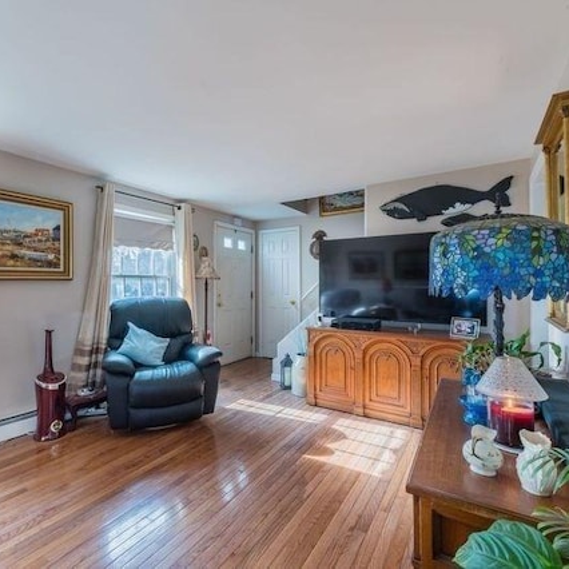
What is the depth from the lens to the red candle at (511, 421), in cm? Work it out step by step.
Edges: (511, 400), (511, 448)
Actual span across the line of sight ≈ 15.0 cm
Span in the image = 448 - 400 = 48 px
Focal length ≈ 380 px
Distance = focal length * actual span / span in the image = 380 * 15.0 / 48 = 118.8 cm
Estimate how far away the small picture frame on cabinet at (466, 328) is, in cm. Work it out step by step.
Edges: (449, 327), (480, 327)
Actual span across the line of sight ≈ 25.0 cm
Span in the image = 480 - 449 = 31 px
Distance = focal length * actual span / span in the image = 380 * 25.0 / 31 = 306.5 cm
